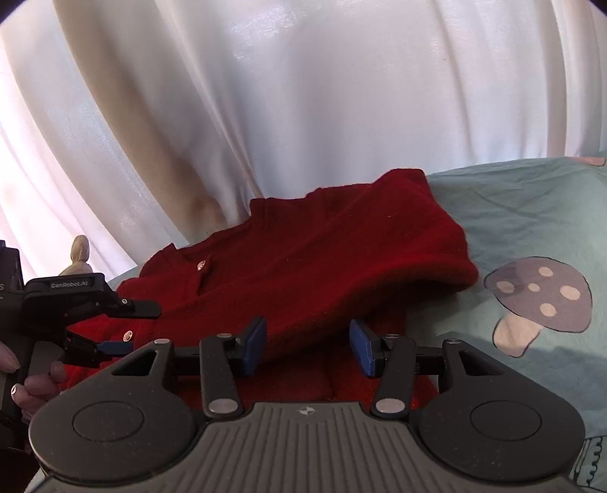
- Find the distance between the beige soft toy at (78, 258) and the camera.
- 52.7 centimeters, roughly.
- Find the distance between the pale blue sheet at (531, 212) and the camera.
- 22.6 centimeters, roughly.
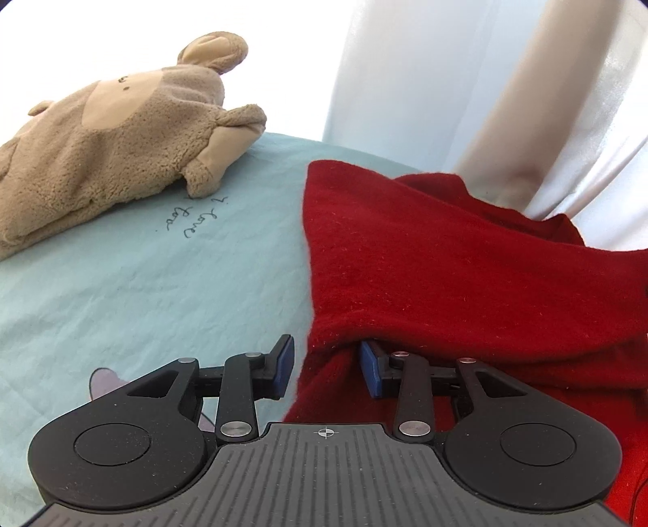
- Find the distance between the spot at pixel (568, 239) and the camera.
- 30.6 centimeters, roughly.
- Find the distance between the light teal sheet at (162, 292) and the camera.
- 20.1 centimeters, roughly.
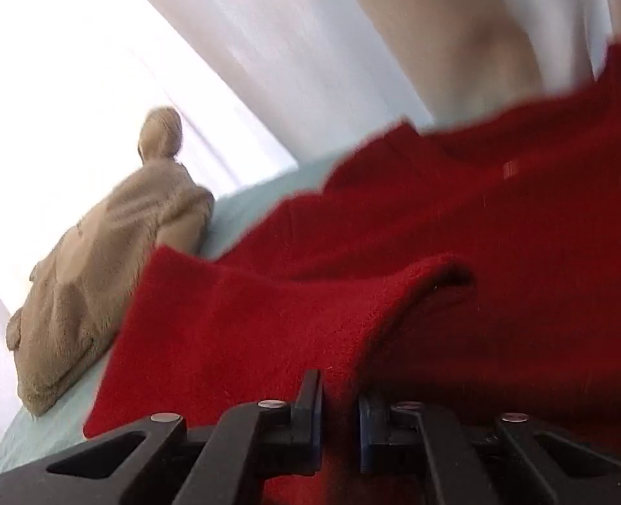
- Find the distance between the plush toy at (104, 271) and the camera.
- 46.8 centimeters, roughly.
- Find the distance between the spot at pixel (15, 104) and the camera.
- 55.6 centimeters, roughly.
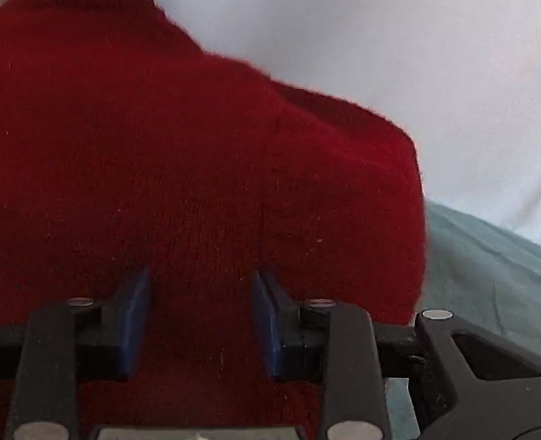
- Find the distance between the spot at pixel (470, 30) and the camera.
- 24.3 centimeters, roughly.
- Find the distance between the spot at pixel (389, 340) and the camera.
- 9.2 centimeters, roughly.
